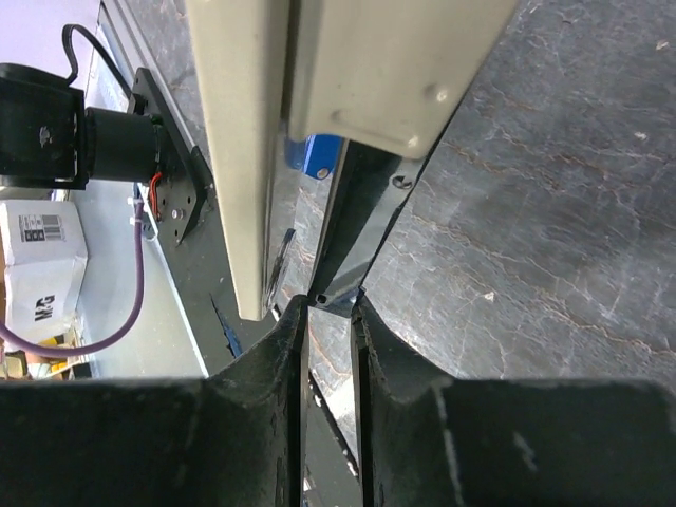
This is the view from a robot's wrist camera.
The distance separating point (x=241, y=212) and the thin dark metal strip located at (x=343, y=243) is roughly 0.031 metres.
The front-to-back separation from point (x=207, y=440) back to the thin dark metal strip located at (x=343, y=243) is 0.076 metres.
From the lens, point (x=539, y=263) is about 0.151 metres away.
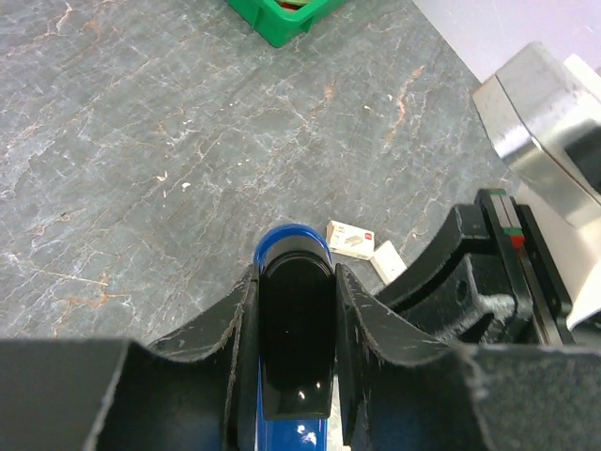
The distance separating the stapler located at (x=293, y=310) and point (x=102, y=194) is roughly 0.304 metres.
The front-to-back separation from point (x=512, y=255) back to the small staple box located at (x=351, y=241) is 0.284 metres.
From the lens, point (x=392, y=240) is about 0.449 metres away.
